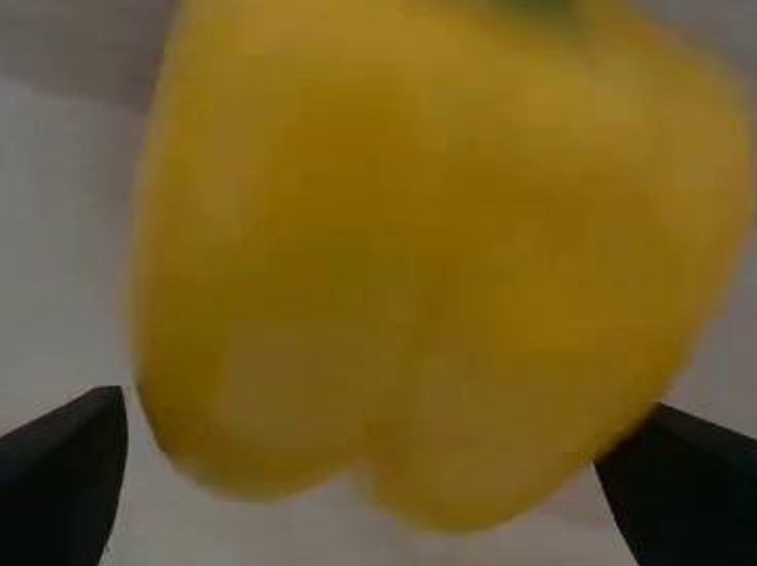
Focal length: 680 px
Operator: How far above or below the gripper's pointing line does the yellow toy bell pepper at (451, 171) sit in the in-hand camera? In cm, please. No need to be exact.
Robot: up: 4 cm
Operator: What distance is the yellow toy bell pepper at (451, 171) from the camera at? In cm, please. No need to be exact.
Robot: 9 cm
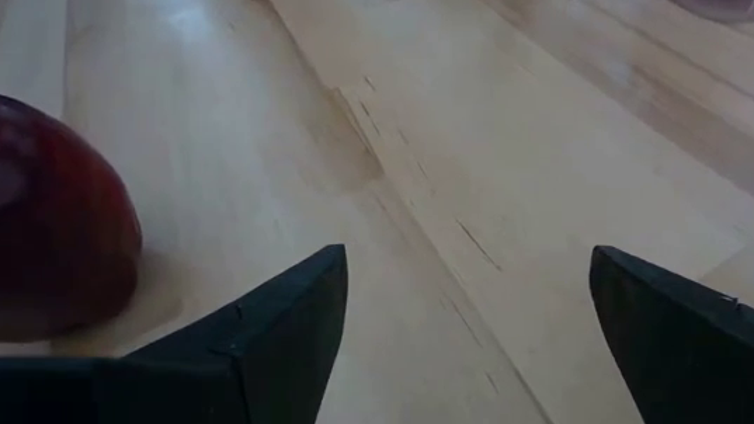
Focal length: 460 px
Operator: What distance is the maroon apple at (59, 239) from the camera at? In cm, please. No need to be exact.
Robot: 14 cm
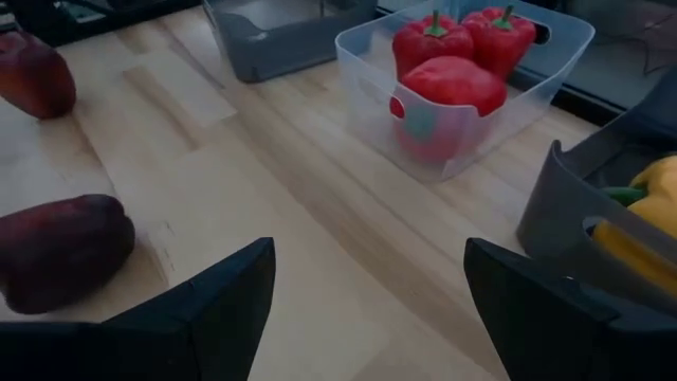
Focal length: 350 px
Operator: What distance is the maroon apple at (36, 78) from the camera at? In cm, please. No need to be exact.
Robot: 32 cm
